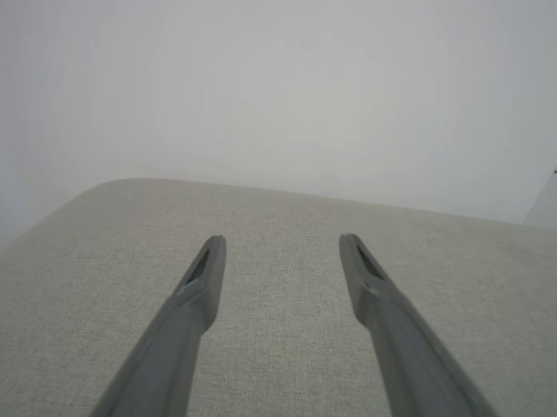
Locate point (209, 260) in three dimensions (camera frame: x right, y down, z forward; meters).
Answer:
(-0.023, 0.017, 0.094)

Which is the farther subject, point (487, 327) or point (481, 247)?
point (481, 247)

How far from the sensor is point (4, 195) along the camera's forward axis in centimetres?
70.7

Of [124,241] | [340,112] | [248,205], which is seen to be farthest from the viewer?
[340,112]

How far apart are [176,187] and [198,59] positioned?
0.885 feet

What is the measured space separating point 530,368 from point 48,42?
89.0 centimetres

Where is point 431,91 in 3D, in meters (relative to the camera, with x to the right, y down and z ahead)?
(0.333, -0.257, 0.597)

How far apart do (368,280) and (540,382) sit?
29.5 cm

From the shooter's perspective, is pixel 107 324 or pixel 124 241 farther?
pixel 124 241

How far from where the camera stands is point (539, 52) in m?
0.560

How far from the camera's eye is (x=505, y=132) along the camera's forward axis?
2.111 ft

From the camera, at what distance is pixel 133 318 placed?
10.01 inches

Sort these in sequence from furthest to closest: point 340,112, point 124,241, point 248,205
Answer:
point 340,112 → point 248,205 → point 124,241

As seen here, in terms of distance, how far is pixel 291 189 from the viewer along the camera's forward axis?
70.1 cm

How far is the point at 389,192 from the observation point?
0.713m

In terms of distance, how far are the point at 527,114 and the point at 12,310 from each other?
0.955 metres

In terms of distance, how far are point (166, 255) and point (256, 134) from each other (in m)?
0.387

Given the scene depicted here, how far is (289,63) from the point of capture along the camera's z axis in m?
0.567

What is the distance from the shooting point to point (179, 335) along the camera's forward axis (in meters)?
0.071

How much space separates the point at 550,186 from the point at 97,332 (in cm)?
101.6

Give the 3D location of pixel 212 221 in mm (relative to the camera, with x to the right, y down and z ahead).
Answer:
(-93, 18, 403)

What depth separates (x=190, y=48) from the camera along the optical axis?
1.811ft

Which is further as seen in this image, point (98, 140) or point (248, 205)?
point (98, 140)
